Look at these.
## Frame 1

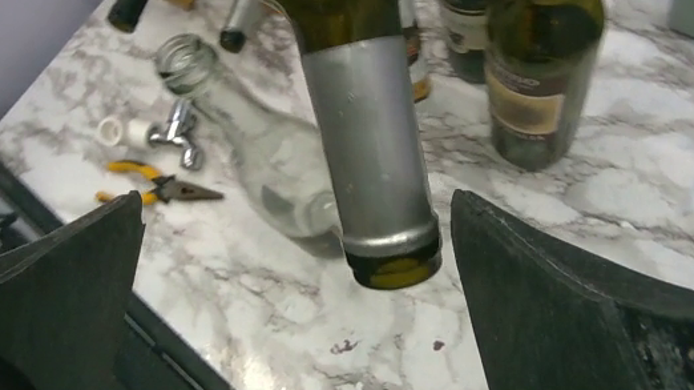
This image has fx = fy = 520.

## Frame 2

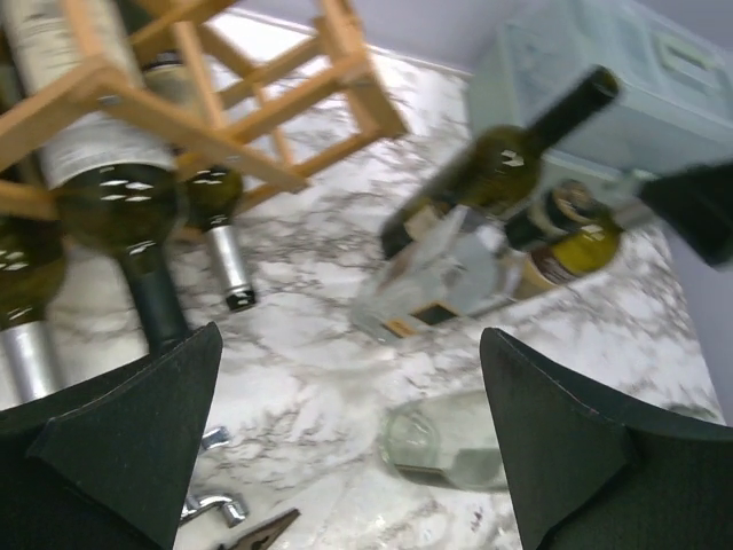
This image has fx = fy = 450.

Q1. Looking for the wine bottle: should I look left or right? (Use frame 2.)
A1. right

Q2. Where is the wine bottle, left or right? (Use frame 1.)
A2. right

